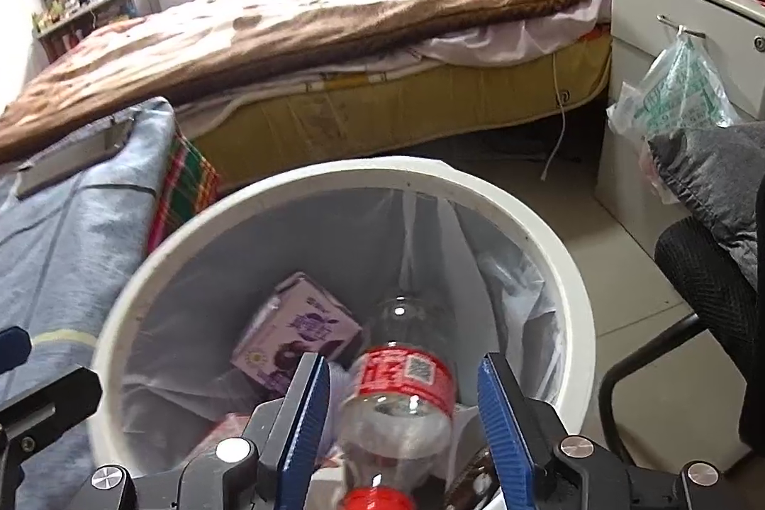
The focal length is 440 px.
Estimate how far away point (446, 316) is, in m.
0.287
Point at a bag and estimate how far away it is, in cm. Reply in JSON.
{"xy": [683, 93], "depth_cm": 52.6}
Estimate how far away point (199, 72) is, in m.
0.675
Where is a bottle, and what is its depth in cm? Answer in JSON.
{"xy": [395, 423], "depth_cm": 19.2}
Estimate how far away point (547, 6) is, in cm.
70.6
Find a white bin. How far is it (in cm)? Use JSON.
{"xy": [336, 220], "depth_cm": 27.6}
